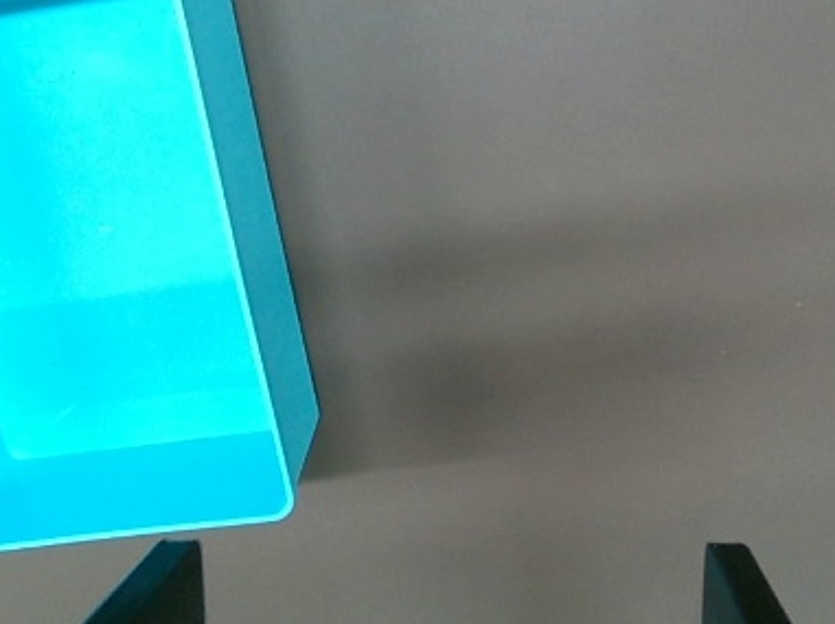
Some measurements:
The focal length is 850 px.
- How far in front of the tool tip does the bin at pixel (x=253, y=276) sit along the tool axis, ignoring sideways offset (centimetres)?
- Approx. 29.8 centimetres.
- left or right for the bin
- Left, as far as I can tell.
